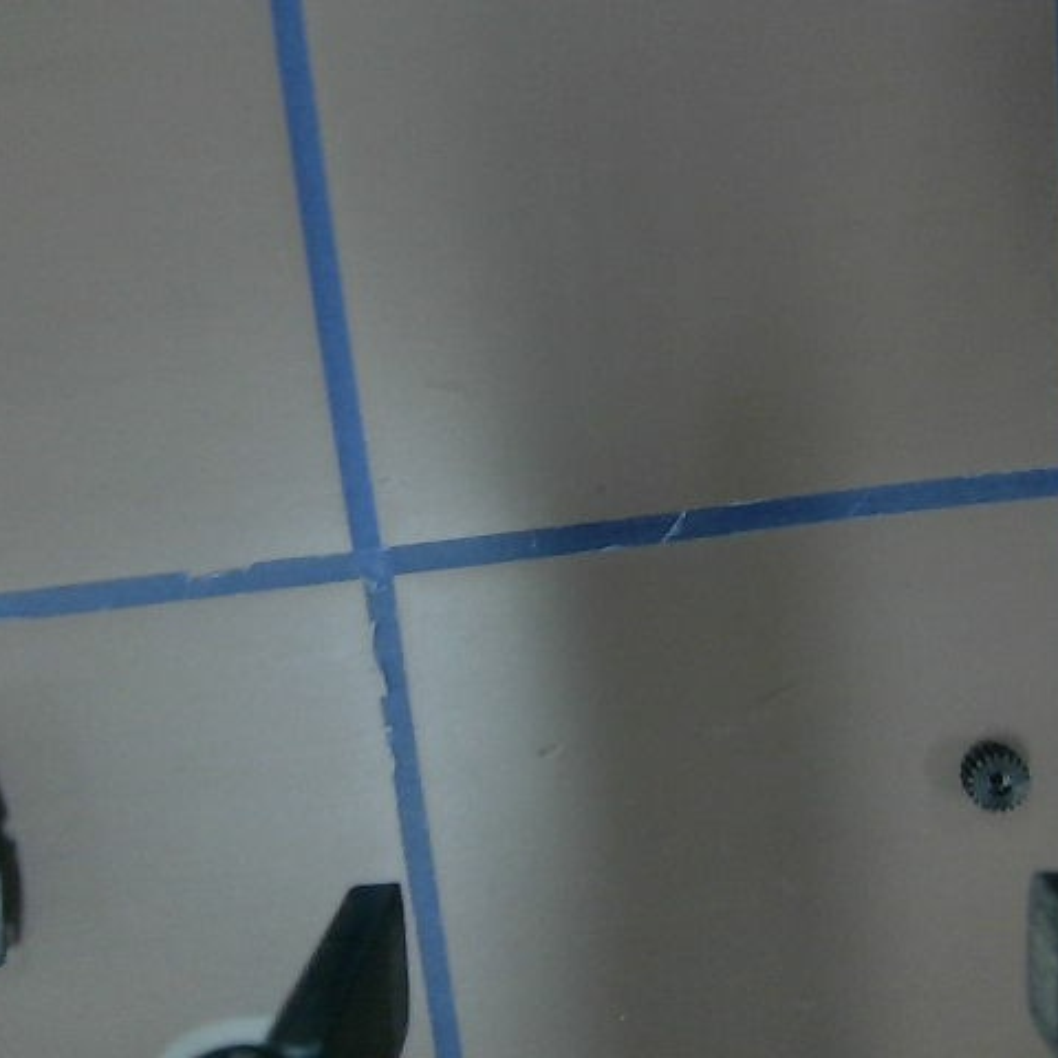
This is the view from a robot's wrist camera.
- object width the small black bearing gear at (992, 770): 2.4 cm
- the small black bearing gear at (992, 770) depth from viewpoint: 35.7 cm
